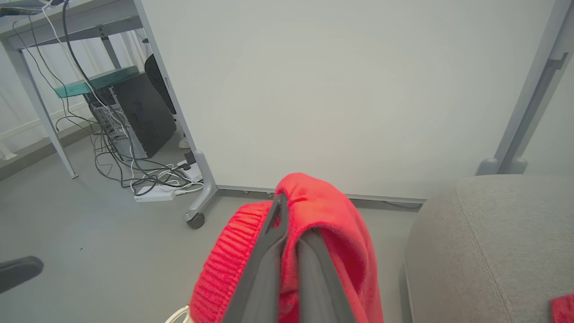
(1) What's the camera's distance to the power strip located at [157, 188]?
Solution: 42.8 in
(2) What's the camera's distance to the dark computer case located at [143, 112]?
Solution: 55.9 in
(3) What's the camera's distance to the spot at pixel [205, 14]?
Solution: 22.2 in
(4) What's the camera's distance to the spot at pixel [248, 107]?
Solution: 27.3 in
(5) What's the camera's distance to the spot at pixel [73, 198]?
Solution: 45.1 in
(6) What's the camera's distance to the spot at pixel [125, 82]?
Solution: 49.6 in
